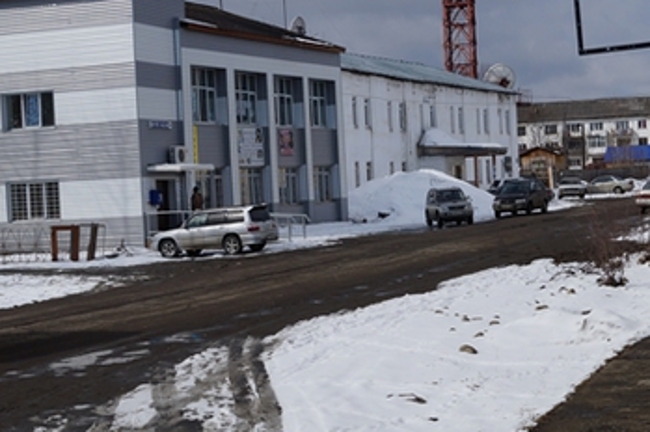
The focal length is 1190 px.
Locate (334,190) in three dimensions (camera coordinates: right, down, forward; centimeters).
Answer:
(48, -127, 6013)

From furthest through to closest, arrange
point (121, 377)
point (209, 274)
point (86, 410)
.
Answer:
point (209, 274) → point (121, 377) → point (86, 410)

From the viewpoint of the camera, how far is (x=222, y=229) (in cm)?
3979

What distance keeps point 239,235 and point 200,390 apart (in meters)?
27.5

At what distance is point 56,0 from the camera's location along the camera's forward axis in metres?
47.7

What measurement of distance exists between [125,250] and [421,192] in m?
24.3

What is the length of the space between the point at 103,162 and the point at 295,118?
1297 cm

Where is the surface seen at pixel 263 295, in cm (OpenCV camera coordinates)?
(-115, 149, 2253)

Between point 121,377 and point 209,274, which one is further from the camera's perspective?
point 209,274

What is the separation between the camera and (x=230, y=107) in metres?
51.9

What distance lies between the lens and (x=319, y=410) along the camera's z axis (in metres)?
10.3

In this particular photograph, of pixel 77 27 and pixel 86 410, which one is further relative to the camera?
pixel 77 27

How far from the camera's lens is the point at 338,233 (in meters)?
49.5

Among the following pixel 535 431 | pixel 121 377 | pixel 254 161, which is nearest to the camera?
pixel 535 431

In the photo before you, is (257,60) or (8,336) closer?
(8,336)

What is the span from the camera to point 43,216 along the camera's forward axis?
4853 centimetres

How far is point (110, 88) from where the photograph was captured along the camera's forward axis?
47.0 meters

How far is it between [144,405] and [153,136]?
3682 cm

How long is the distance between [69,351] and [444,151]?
62150 mm

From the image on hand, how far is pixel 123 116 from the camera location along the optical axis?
4688 centimetres

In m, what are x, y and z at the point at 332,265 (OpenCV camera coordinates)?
(0.19, 1.22, 29.43)

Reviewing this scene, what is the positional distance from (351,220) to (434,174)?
9461 mm

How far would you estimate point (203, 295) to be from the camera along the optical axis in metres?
23.7
